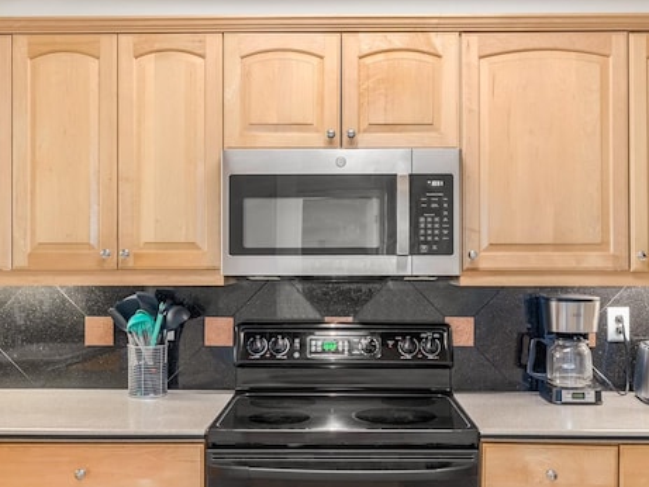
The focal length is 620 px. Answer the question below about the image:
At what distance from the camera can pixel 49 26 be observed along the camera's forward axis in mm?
2049

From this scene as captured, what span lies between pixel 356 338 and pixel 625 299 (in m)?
1.02

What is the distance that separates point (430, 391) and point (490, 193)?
2.39ft

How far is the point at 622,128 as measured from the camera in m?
1.97

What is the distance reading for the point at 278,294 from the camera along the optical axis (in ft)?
7.65

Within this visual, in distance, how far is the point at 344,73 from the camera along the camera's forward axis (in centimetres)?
201

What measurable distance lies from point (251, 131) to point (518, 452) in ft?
4.16

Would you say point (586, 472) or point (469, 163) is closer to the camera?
point (586, 472)

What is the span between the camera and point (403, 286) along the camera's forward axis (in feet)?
7.60

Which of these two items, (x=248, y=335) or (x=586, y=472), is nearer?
(x=586, y=472)

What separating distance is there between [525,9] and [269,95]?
946 millimetres

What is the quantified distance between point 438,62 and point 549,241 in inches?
26.8

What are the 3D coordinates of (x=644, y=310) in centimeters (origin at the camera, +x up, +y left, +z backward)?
(-25, -119, -227)

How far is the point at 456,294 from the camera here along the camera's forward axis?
2.31 metres

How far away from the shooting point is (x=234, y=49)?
2029mm

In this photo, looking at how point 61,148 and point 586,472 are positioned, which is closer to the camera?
point 586,472

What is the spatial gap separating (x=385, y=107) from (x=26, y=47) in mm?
1193

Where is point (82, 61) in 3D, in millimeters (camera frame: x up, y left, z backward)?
(596, 792, -2050)

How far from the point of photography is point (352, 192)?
197cm

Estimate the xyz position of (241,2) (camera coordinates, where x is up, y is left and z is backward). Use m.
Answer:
(0.84, 0.29, -2.19)

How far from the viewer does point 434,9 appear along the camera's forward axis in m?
2.16
